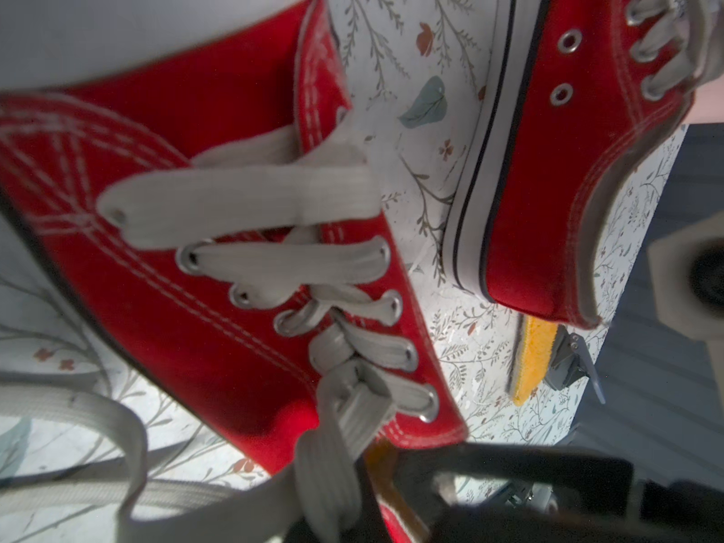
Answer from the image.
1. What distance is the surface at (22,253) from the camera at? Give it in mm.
72 millimetres
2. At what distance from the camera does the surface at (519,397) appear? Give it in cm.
32.5 centimetres
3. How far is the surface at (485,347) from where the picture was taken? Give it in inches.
10.7 inches
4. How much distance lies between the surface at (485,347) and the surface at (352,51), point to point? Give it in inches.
9.2 inches
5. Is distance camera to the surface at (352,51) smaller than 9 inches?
yes
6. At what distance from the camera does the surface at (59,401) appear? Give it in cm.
8.5 centimetres
